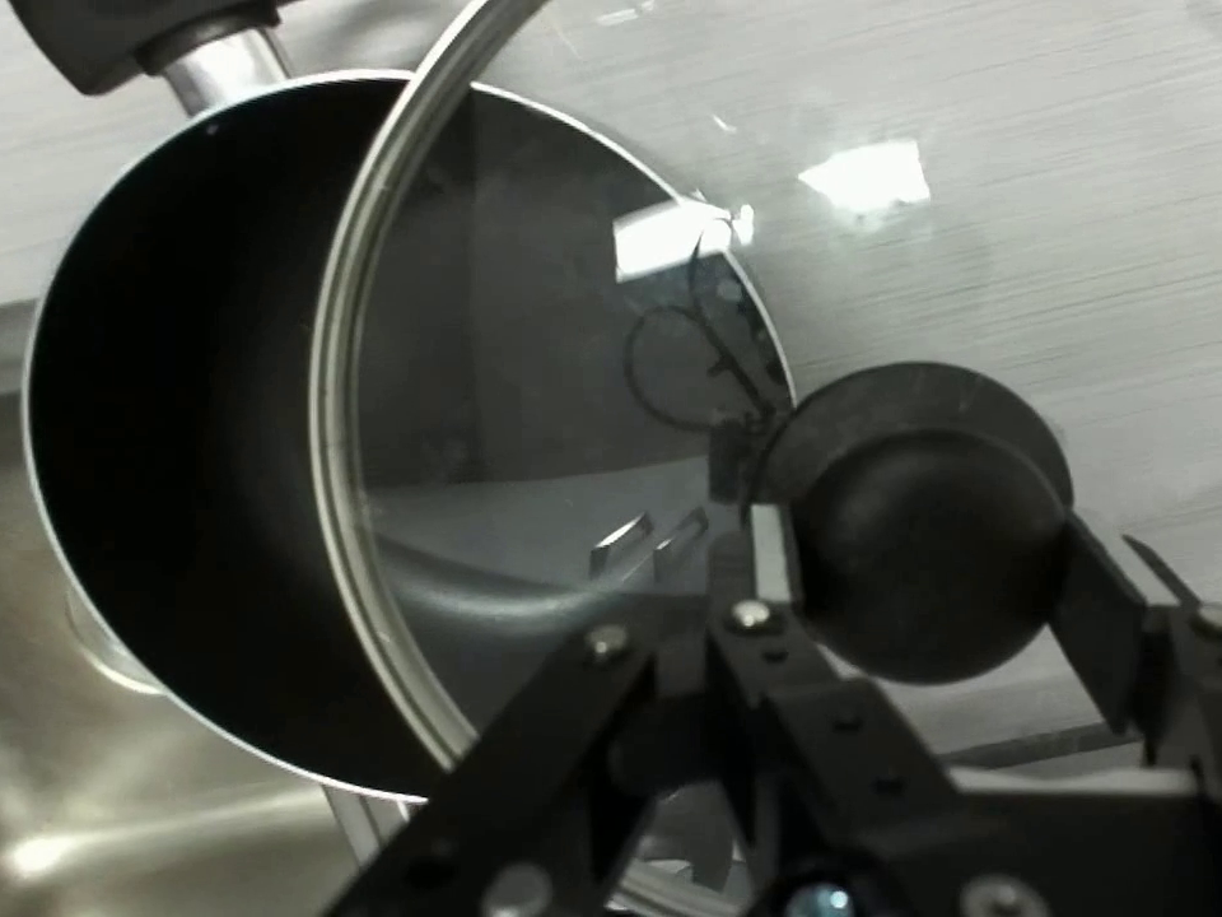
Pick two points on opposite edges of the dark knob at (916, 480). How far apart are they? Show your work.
Actual size ≈ 5.7 cm
Edges: (883, 366), (975, 676)
Apparent size = √((975 − 883)² + (676 − 366)²) = 323 px
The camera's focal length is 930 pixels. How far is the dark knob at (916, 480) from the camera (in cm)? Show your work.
Distance = focal length × actual size / apparent size = 930 × 5.7 / 323 = 16.4 cm
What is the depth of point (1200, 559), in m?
0.425
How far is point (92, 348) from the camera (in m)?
0.311
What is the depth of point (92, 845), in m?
0.661
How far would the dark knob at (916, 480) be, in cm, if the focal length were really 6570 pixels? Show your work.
Distance = focal length × actual size / apparent size = 6570 × 5.7 / 323 = 115.9 cm
